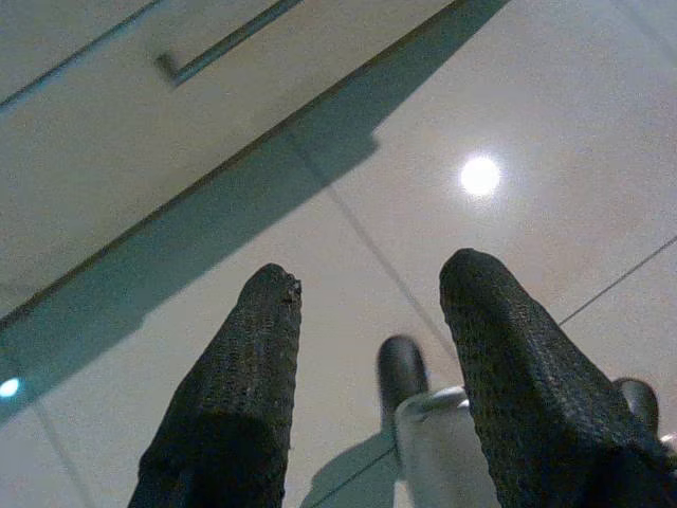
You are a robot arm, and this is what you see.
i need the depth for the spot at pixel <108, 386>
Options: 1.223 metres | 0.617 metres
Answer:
0.617 metres
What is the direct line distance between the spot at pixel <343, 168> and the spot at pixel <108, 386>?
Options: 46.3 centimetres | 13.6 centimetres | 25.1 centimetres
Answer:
46.3 centimetres
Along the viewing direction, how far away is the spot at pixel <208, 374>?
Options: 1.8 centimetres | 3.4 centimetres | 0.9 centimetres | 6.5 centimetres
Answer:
6.5 centimetres
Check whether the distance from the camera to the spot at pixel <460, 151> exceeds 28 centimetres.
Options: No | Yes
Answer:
Yes
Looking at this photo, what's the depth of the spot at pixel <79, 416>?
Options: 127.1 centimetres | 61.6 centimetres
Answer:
61.6 centimetres
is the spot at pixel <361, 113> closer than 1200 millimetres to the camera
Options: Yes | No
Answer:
Yes
